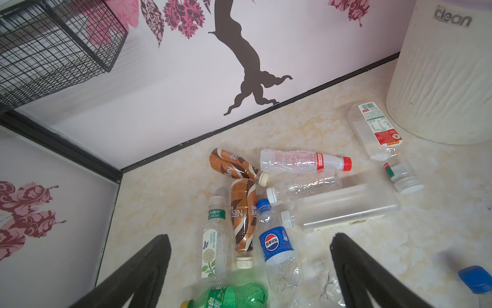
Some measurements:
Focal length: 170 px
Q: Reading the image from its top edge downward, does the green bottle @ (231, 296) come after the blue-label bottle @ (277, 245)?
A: yes
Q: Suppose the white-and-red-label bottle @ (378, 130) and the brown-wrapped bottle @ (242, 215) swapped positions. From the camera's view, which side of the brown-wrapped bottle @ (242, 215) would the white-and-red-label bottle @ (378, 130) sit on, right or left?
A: left
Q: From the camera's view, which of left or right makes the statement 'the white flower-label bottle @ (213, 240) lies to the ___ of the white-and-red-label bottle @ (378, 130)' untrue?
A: right
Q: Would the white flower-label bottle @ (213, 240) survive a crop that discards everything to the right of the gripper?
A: yes
